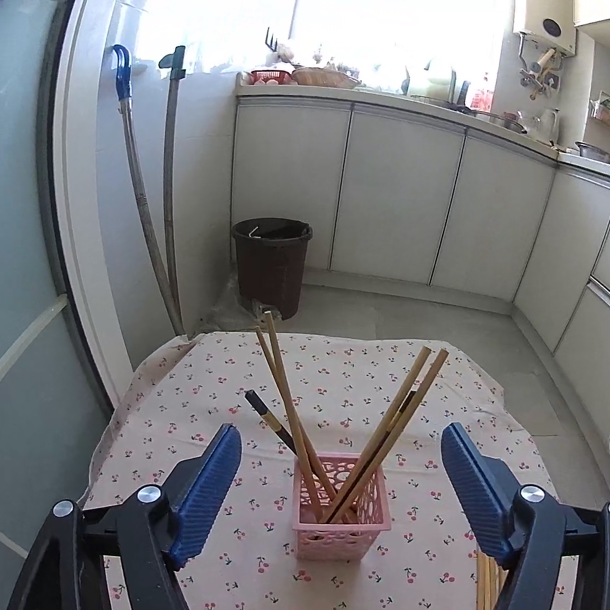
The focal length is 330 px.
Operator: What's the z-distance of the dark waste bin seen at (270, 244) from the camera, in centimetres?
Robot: 88.8 centimetres
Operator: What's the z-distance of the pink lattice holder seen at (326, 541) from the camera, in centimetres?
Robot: 24.7 centimetres
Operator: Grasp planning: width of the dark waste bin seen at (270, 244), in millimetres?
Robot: 215 millimetres
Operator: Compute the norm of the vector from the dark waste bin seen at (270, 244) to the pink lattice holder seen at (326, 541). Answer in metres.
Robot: 0.811 metres
